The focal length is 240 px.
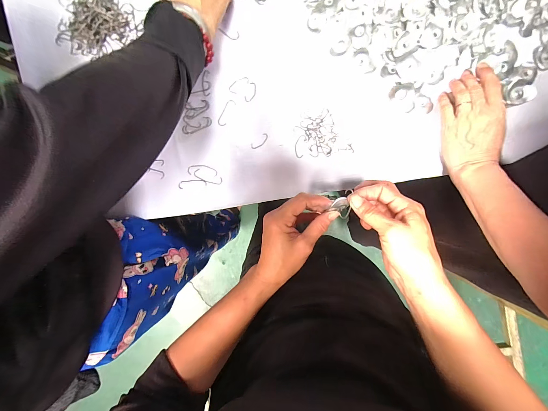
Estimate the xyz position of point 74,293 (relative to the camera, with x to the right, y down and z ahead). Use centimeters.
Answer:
(-21.0, 9.3, 25.3)

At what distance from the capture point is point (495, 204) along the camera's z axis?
30.2cm

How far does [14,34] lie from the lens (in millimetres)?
415

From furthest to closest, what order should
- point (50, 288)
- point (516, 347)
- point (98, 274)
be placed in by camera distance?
1. point (516, 347)
2. point (98, 274)
3. point (50, 288)

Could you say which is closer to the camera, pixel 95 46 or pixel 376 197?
pixel 376 197

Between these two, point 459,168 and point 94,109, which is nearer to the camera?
point 94,109

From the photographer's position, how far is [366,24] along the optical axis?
36.4 cm

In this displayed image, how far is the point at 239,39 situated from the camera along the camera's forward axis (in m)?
0.387

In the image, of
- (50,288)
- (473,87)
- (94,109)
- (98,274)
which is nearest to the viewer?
(94,109)

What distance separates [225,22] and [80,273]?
412 millimetres

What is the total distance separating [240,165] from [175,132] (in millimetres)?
120

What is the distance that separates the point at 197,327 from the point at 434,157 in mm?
420

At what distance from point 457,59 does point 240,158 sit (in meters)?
0.360

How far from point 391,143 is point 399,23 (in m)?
0.170

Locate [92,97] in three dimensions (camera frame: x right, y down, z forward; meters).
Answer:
(-0.113, -0.067, 0.149)

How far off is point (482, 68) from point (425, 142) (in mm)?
120

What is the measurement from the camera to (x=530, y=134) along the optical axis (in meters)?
0.361

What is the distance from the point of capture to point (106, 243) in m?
0.335

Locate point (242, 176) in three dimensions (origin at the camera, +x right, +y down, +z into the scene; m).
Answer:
(-0.052, -0.048, 0.400)

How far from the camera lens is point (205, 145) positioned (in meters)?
0.405

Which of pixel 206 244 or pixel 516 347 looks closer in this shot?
pixel 206 244

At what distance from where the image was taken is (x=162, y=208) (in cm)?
41.3

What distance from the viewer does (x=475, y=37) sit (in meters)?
0.348
